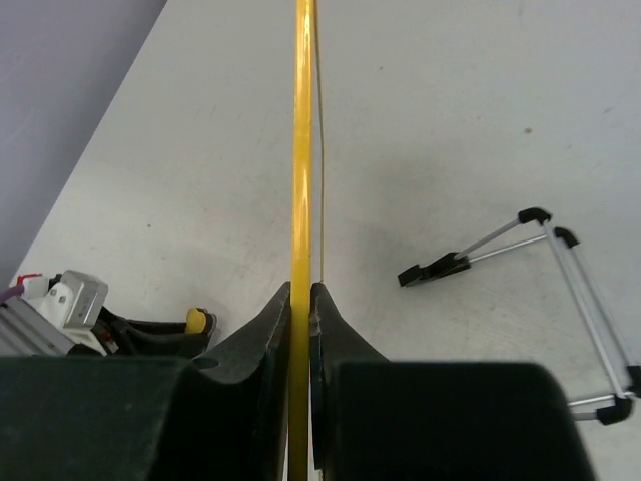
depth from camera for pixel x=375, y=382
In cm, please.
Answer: Looks like 3.3 centimetres.
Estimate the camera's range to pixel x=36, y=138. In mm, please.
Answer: It's roughly 697 millimetres from the lens.
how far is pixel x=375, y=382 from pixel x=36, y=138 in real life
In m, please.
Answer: approx 0.866 metres
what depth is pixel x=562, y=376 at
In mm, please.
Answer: Maybe 348 millimetres.
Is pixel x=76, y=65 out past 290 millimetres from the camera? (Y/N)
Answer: Y
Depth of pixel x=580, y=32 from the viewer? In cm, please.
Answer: Looks like 43.2 centimetres.
